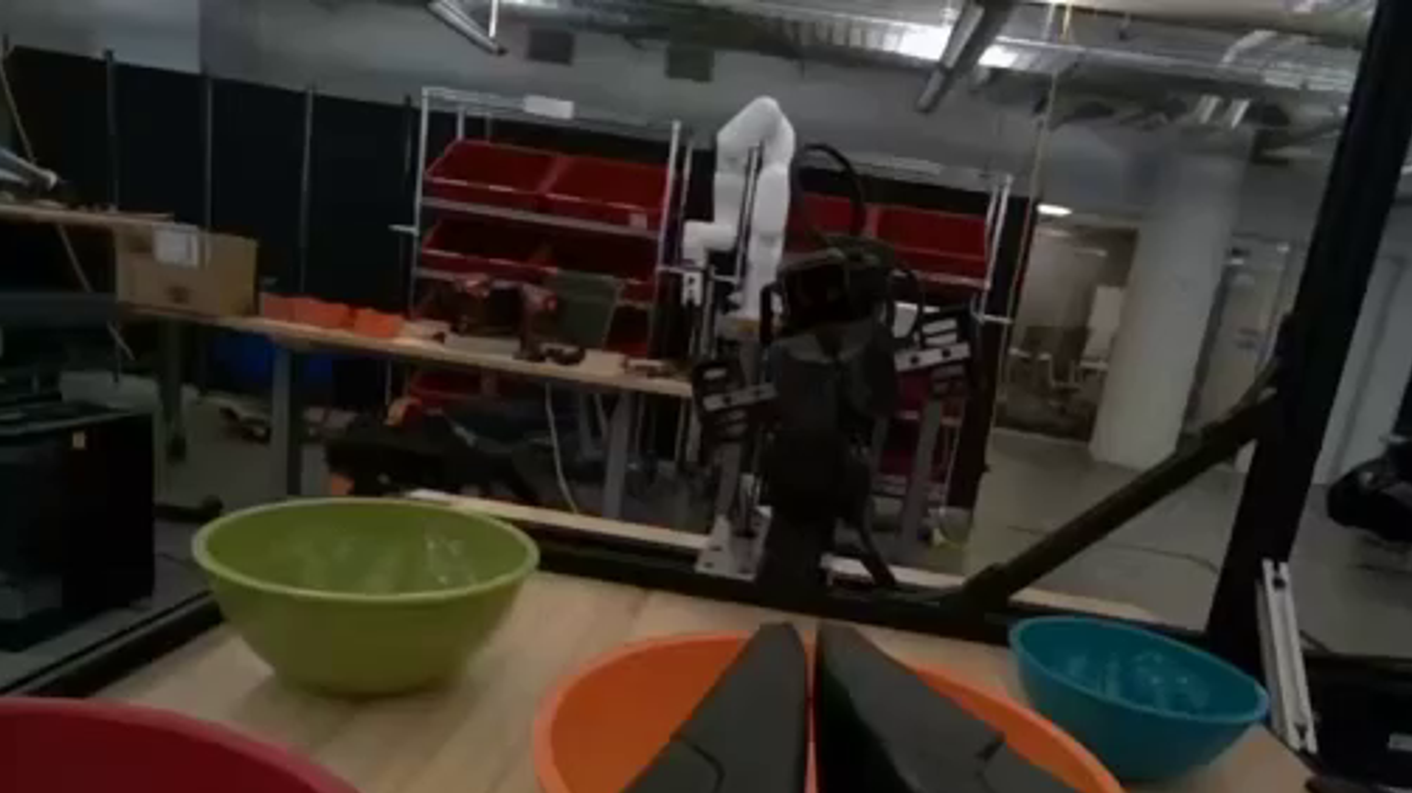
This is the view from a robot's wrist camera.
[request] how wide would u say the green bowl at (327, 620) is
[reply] 15.3 cm
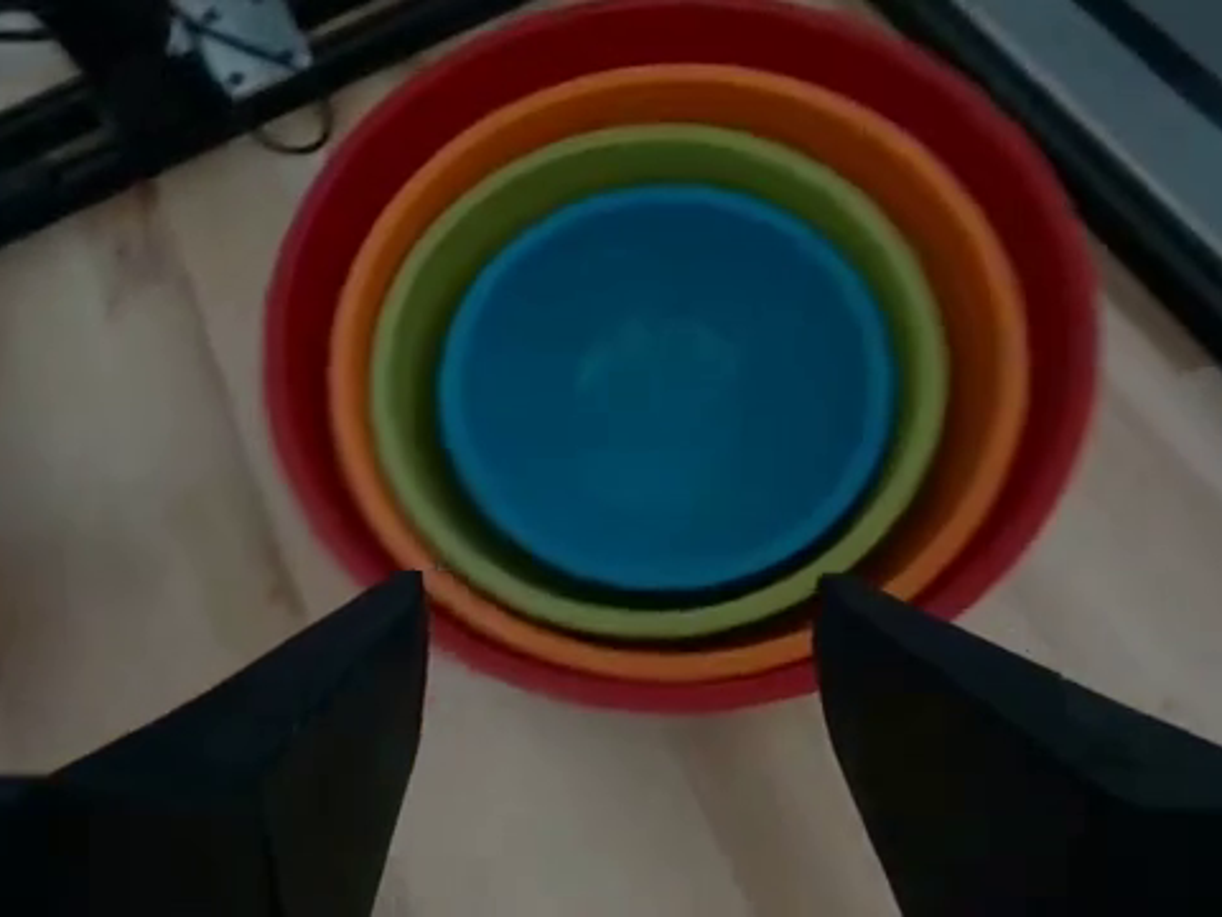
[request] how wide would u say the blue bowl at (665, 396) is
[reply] 15.5 cm
